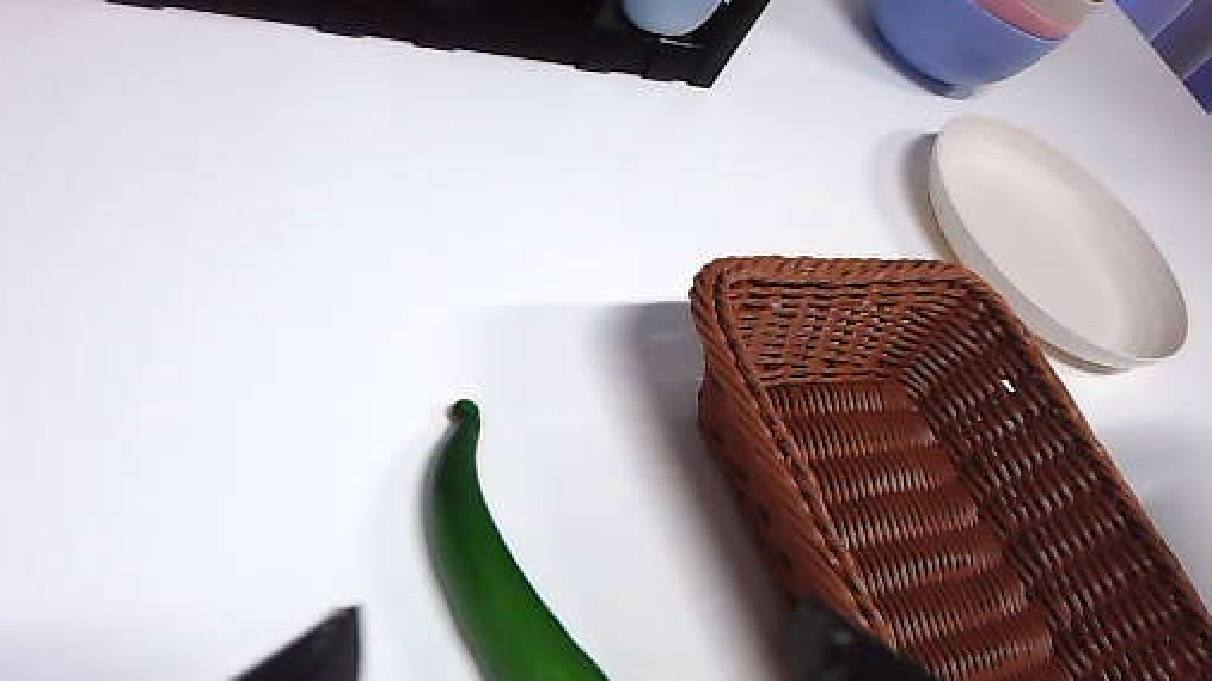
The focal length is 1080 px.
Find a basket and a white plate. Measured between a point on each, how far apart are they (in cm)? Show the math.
Basket: pixel (969, 517), depth ≈ 50.6 cm
White plate: pixel (1053, 266), depth ≈ 72.0 cm
Offset across the image ≈ 19.7 cm
Depth offset = 72.0 - 50.6 = 21.4 cm
Total distance = √(offset across the image² + depth offset²) = √(19.7² + 21.4²) = 29.1 cm
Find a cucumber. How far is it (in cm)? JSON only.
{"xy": [527, 636], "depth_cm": 34.9}
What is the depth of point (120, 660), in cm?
31.8
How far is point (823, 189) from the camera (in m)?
0.644
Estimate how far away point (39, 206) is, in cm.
39.1
